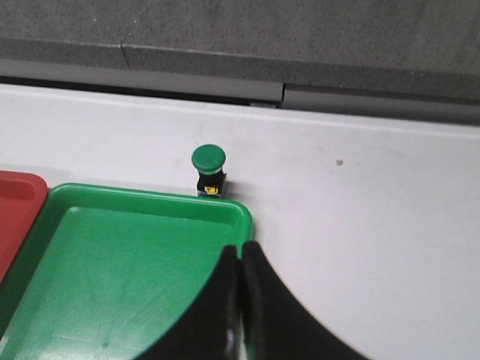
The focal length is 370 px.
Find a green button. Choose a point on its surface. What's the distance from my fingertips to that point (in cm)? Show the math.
Where the fingertips would meet: pixel (247, 272), depth ~ 11.7 cm
Green button: pixel (208, 157), depth ~ 41.0 cm
Forward = object depth - fingertip depth = 41.0 - 11.7 = 29.3 cm
Right of the fingertips ~ -3.5 cm
Down from the fingertips ~ -4.8 cm
Straight-line distance = sqrt(forward**2 + right**2 + down**2) = sqrt(29.3**2 + (-3.5)**2 + (-4.8)**2) = 29.9 cm
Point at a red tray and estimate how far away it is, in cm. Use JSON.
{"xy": [24, 191], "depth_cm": 45.9}
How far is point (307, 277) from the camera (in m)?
0.405
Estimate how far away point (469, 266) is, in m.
0.409
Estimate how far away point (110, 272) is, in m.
0.410
